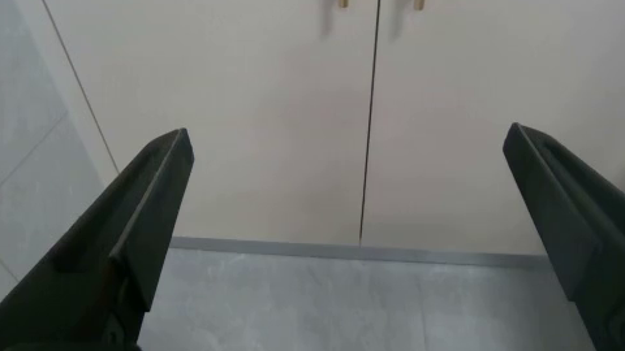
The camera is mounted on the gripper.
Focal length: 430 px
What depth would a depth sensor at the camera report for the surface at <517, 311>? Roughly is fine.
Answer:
Approximately 779 millimetres.
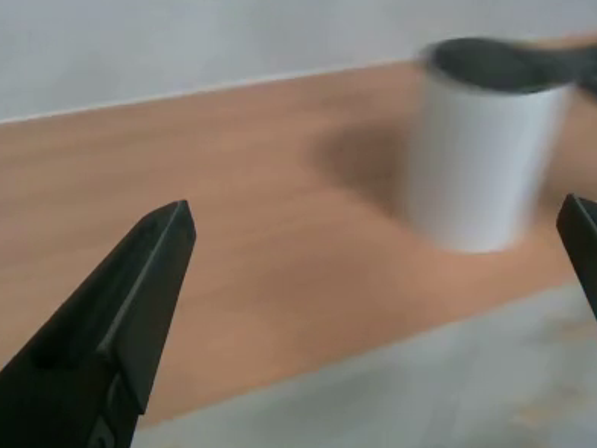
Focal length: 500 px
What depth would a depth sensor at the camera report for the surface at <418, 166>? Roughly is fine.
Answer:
Approximately 481 millimetres.
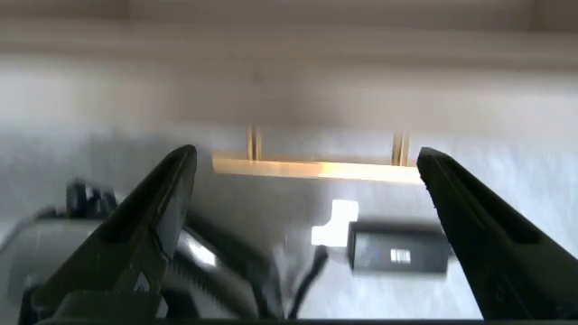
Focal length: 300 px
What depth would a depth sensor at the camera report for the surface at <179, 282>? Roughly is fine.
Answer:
Approximately 433 millimetres.
